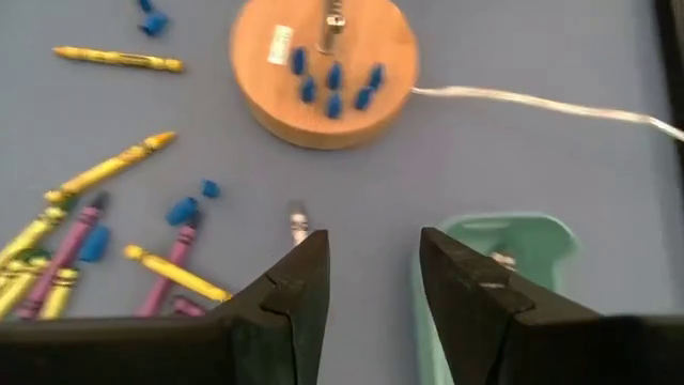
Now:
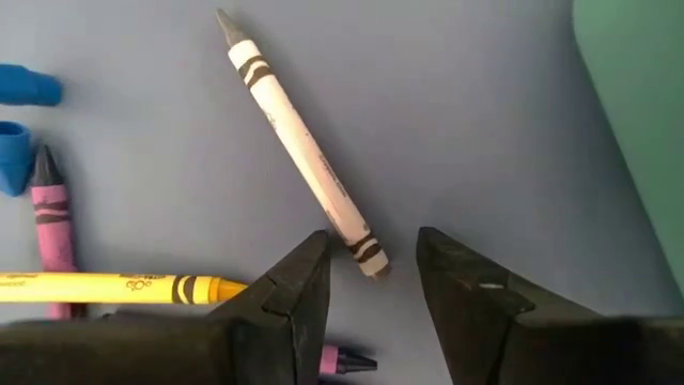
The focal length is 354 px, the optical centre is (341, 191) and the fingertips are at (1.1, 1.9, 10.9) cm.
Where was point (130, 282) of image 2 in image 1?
[206, 284]
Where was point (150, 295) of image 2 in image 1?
[210, 293]
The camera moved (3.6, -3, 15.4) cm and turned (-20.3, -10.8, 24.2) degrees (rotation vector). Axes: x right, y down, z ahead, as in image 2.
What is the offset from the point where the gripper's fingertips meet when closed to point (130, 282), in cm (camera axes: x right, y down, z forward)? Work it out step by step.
Same point in image 1: (206, 284)
Lens distortion: small
With the camera's turn undone = (206, 284) rotated by (20.3, 10.8, -24.2) degrees = (301, 188)
Parallax in x = 301 − 130 = 171 px
Pixels from centre = 301 − 341 = -40 px
Depth = (focal length × move right − pixels from centre × move ahead) ÷ parallax = (354 × 3.6 − (-40) × 15.4) ÷ 171 = (1274.4 − (-616)) ÷ 171 = 1890.4 ÷ 171 = 11.1 cm
Right of the camera = (x − centre x) × depth ÷ focal length = (130 − 341) × 11.1 ÷ 354 = -6.6 cm
Down from the camera = (y − centre y) × depth ÷ focal length = (282 − 191) × 11.1 ÷ 354 = 2.9 cm
Offset = (right, down, depth) − fingertips = (-6.6, 2.9, 11.1) − (1.1, 1.9, 10.9) = (-7.7, 1.0, 0.2) cm
If I closed now, would that point be between the fingertips? no
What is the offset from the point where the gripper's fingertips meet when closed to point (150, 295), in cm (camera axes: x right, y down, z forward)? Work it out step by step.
Same point in image 1: (210, 293)
Lens distortion: small
With the camera's turn undone = (210, 293) rotated by (20.3, 10.8, -24.2) degrees = (308, 194)
Parallax in x = 308 − 150 = 158 px
Pixels from centre = 308 − 341 = -33 px
Depth = (focal length × move right − pixels from centre × move ahead) ÷ parallax = (354 × 3.6 − (-33) × 15.4) ÷ 158 = (1274.4 − (-508.2)) ÷ 158 = 1782.6 ÷ 158 = 11.3 cm
Right of the camera = (x − centre x) × depth ÷ focal length = (150 − 341) × 11.3 ÷ 354 = -6.1 cm
Down from the camera = (y − centre y) × depth ÷ focal length = (295 − 191) × 11.3 ÷ 354 = 3.3 cm
Offset = (right, down, depth) − fingertips = (-6.1, 3.3, 11.3) − (1.1, 1.9, 10.9) = (-7.2, 1.4, 0.4) cm
If I closed now, would that point be between the fingertips? no
